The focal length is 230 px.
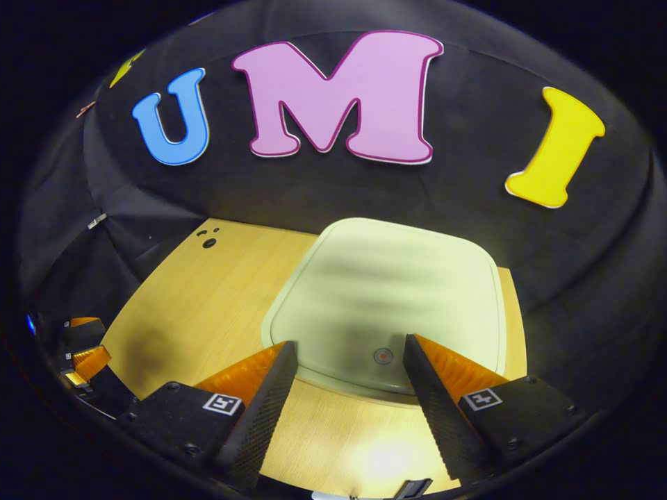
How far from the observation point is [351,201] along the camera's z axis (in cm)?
47.7

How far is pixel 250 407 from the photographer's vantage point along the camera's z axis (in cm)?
6.5

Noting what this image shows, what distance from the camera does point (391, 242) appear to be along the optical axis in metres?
0.236

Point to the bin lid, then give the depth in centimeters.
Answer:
[388,292], 18.9 centimeters

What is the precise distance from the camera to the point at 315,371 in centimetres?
13.7

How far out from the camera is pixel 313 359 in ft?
0.469

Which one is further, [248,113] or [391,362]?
[248,113]

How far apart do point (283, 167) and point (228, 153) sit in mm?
147

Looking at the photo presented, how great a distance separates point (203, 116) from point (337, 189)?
1.213 feet

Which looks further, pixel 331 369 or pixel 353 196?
pixel 353 196

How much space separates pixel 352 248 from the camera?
234mm

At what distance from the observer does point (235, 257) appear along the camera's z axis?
2.026ft

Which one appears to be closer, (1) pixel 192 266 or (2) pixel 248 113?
(2) pixel 248 113

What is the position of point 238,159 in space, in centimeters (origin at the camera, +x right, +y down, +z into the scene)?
(-22.1, -23.8, 44.5)

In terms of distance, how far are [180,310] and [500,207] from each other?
79.0 cm

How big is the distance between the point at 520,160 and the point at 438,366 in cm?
38.3

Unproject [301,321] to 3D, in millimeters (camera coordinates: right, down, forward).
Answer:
(-26, 65, 169)

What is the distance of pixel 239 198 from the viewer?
58.8 centimetres
